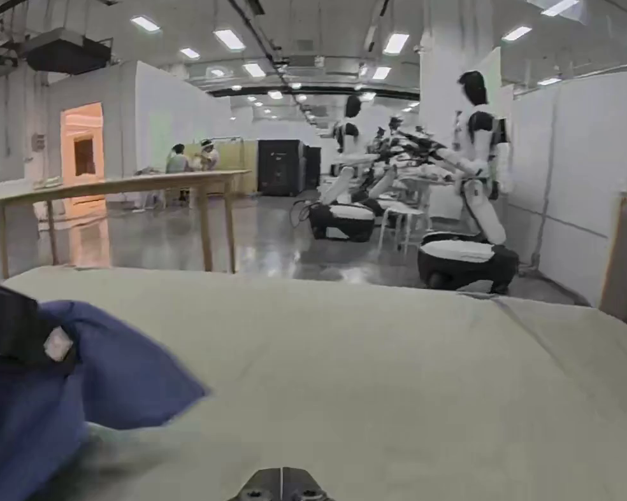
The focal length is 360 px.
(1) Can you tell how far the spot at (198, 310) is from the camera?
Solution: Approximately 0.78m.
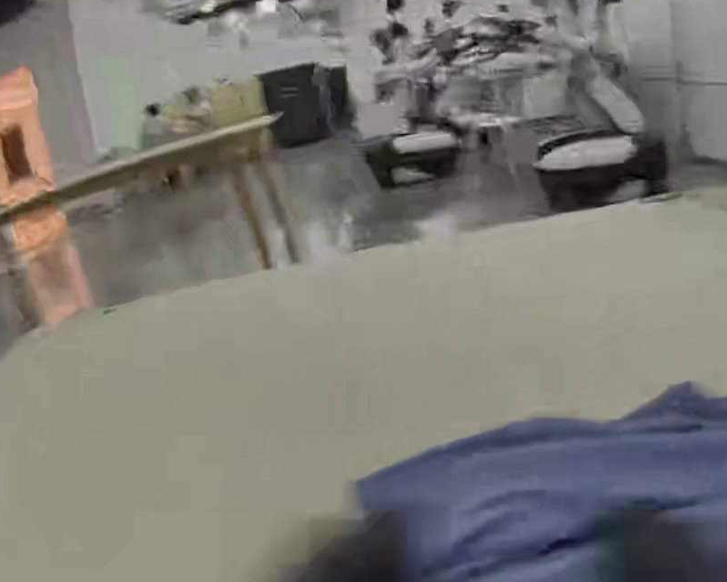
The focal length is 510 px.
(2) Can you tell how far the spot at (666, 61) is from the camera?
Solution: Approximately 2.88m.
